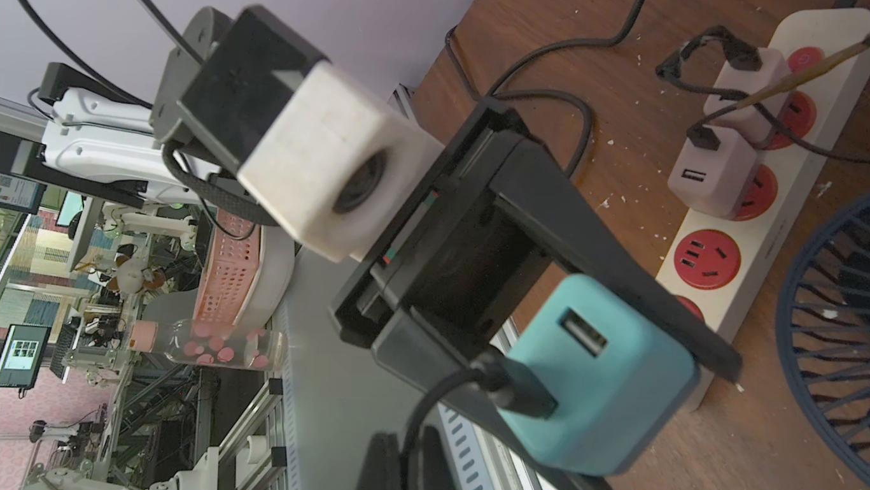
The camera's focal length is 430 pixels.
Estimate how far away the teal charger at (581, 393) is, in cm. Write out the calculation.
Actual size ≈ 4.2 cm
Edge pixels: (534, 456), (641, 316)
Apparent size = √((641 - 534)² + (456 - 316)²) = 176 px
Distance = focal length · actual size / apparent size = 430 · 4.2 / 176 = 10.3 cm
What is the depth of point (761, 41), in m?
0.296
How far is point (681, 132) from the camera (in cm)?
32.5
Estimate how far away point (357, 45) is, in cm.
62.9
